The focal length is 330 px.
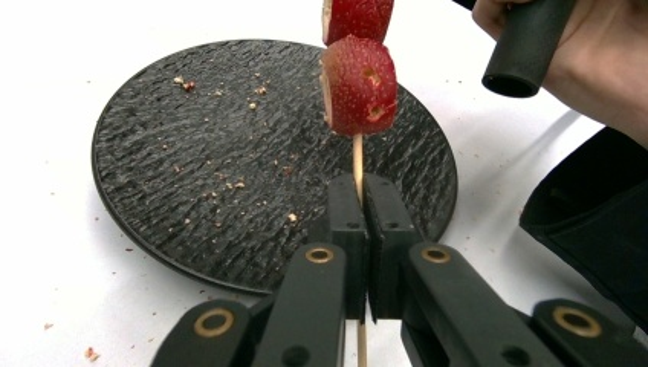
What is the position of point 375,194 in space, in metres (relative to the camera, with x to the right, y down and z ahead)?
(0.014, 0.003, 0.093)

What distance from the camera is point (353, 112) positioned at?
3.66 inches

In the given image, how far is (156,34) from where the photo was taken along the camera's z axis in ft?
0.91

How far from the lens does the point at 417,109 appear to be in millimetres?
242

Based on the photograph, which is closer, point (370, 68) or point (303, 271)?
point (303, 271)

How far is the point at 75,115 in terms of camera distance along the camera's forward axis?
0.20 meters

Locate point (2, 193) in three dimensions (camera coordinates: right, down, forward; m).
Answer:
(-0.160, 0.005, 0.164)

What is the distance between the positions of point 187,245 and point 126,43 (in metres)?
0.21

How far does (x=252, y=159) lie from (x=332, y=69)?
0.374 feet

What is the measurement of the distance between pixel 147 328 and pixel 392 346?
107mm

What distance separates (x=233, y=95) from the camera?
0.23m

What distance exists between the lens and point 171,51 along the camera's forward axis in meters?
0.27

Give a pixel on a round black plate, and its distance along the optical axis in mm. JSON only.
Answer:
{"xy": [213, 153], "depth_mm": 192}

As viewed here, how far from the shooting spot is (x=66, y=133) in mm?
195

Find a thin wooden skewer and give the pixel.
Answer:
(356, 156)

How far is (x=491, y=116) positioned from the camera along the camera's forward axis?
0.30m

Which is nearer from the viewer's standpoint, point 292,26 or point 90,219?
point 90,219

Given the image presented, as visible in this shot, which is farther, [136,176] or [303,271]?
[136,176]

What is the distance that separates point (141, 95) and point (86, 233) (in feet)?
0.28
